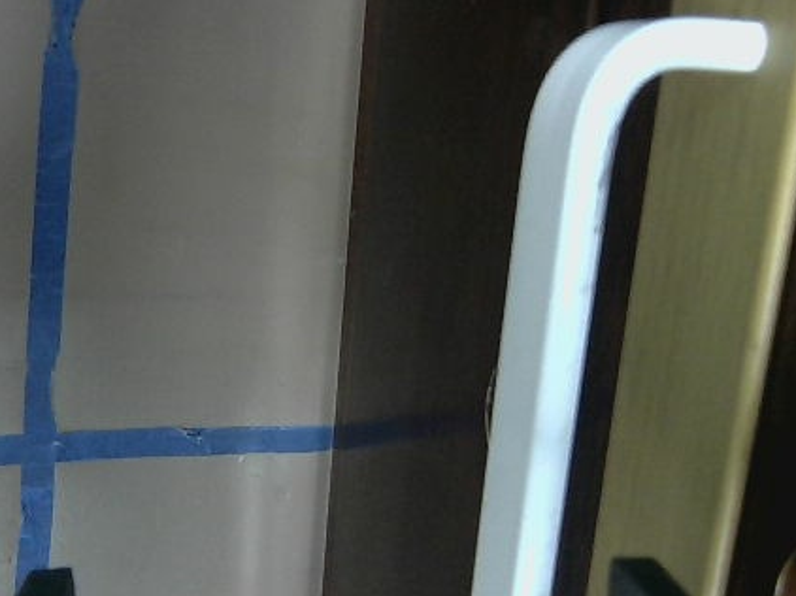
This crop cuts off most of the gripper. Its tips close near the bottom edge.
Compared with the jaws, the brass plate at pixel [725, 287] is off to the right.
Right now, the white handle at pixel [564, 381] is 0.057 m from the gripper tips.
